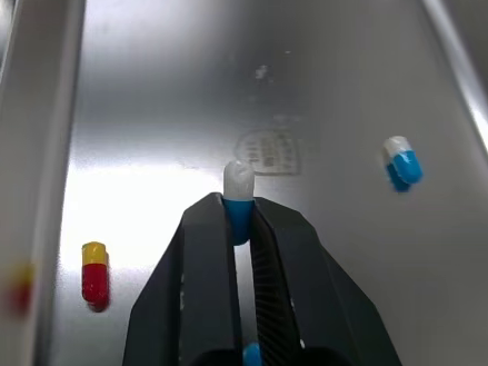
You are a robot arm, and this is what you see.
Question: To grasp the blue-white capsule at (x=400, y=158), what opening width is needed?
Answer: To fit around the blue-white capsule at (x=400, y=158), the fingers should spread 1.1 cm.

